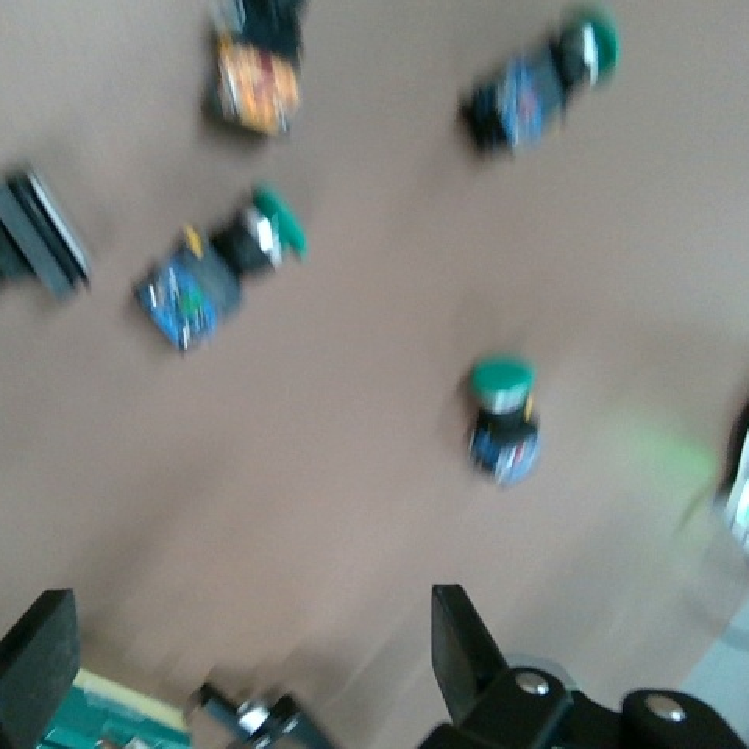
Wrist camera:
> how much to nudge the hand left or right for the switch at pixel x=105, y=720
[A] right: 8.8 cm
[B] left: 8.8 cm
B
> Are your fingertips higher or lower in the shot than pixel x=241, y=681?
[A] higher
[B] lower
A
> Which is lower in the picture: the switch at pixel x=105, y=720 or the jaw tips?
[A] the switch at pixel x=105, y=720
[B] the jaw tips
A
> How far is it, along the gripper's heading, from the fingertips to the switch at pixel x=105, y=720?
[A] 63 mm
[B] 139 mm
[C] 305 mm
B
